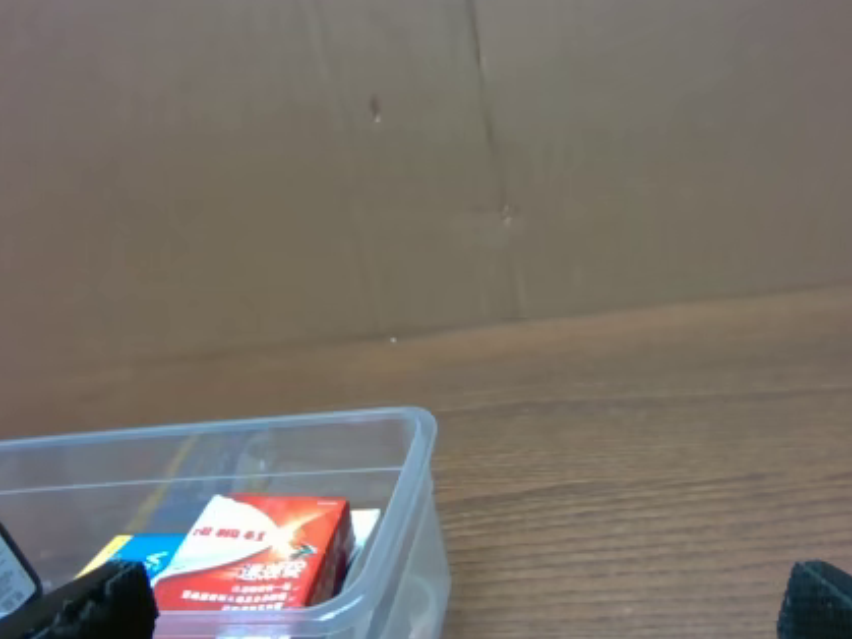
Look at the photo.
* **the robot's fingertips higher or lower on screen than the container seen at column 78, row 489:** Lower
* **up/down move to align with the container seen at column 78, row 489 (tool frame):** Down by 161 millimeters
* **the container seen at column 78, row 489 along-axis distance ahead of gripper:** 246 millimeters
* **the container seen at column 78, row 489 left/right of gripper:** Left
